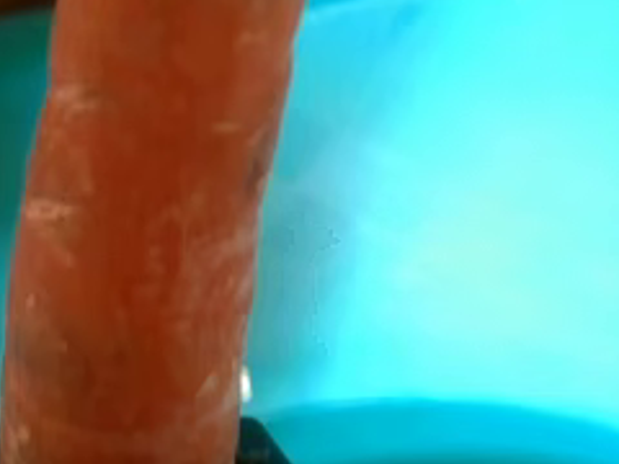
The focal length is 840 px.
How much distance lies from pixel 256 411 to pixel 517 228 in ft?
0.197

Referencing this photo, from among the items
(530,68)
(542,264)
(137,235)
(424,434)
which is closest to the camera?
(137,235)

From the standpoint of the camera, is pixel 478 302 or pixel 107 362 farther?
pixel 478 302

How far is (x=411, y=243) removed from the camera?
15.0 cm

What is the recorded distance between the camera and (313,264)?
151mm

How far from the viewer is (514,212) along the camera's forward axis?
149mm

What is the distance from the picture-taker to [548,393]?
0.571 ft

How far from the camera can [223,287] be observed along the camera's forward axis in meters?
0.076

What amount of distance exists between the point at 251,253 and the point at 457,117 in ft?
0.217

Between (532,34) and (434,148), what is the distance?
0.073 feet

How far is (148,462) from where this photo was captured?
0.073 metres

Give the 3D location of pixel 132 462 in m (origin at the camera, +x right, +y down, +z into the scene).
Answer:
(-0.015, 0.020, 0.073)

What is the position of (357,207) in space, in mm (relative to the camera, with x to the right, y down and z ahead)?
(7, -4, 145)

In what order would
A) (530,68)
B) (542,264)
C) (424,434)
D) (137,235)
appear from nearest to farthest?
(137,235) → (530,68) → (542,264) → (424,434)

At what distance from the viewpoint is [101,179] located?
0.232 feet

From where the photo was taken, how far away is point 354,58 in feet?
0.424

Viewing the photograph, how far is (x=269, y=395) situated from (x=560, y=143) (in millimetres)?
70

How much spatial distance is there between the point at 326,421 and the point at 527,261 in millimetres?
50

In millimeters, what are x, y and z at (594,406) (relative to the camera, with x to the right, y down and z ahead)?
(52, 32, 177)

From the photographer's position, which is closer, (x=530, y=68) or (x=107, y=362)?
(x=107, y=362)

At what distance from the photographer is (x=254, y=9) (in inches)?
2.88

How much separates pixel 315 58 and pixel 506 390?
0.259 feet

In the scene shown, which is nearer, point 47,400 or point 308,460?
point 47,400
